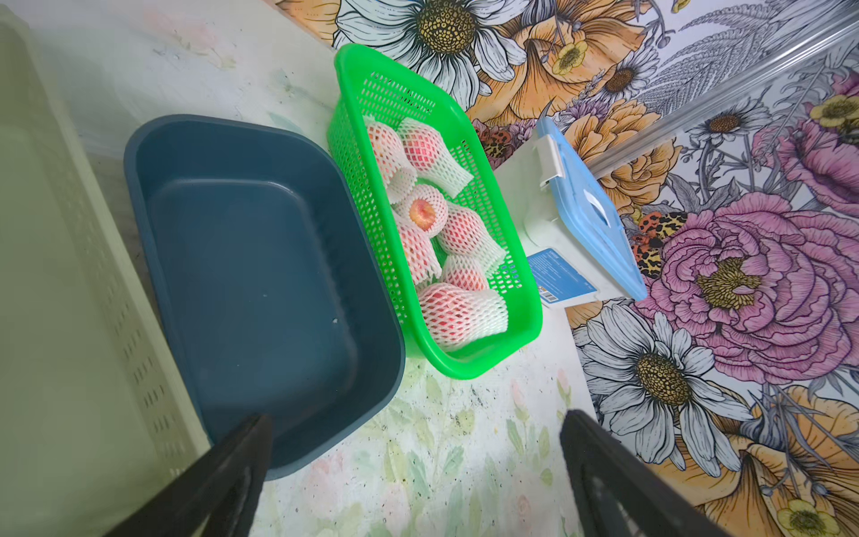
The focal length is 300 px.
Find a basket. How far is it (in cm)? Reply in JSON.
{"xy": [383, 92], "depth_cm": 41.5}
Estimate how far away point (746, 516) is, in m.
0.54
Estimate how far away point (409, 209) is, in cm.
36.7
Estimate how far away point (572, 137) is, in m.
0.75
